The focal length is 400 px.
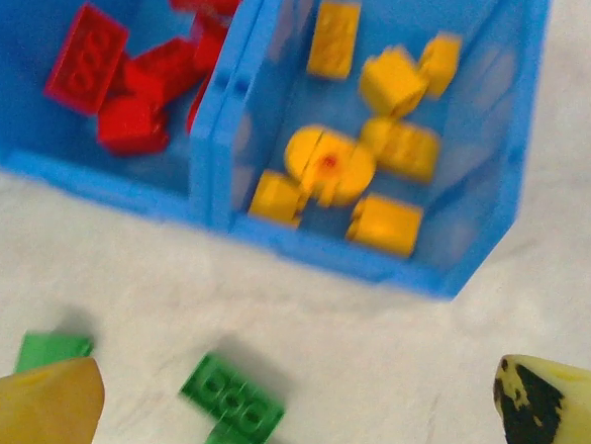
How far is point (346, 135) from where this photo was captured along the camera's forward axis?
315mm

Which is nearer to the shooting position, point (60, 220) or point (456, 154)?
point (456, 154)

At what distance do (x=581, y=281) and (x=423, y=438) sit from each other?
0.16m

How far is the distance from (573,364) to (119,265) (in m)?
0.33

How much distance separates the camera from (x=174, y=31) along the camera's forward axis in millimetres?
337

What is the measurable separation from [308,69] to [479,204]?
168 millimetres

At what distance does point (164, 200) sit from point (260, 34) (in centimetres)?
11.2

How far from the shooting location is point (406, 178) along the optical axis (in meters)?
0.31

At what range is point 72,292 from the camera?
28.5 cm

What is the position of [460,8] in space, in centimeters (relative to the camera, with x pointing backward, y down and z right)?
(-30.2, -16.2, 12.5)

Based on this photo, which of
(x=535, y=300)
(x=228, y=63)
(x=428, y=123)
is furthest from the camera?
(x=428, y=123)

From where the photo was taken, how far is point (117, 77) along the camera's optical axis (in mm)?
281

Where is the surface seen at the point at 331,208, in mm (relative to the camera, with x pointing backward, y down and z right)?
(-300, -10, 27)

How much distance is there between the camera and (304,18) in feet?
0.94

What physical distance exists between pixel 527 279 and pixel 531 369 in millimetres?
247

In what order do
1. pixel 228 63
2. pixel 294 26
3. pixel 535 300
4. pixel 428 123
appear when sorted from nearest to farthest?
pixel 228 63, pixel 294 26, pixel 535 300, pixel 428 123

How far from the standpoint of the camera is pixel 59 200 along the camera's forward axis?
302 mm

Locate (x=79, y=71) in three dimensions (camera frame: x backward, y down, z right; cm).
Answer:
(-26.3, -10.1, -14.4)

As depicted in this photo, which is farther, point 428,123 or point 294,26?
point 428,123

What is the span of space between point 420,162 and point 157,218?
7.94 inches

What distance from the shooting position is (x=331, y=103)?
32.1 cm

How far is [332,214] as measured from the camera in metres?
0.30

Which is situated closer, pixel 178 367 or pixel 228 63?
pixel 228 63
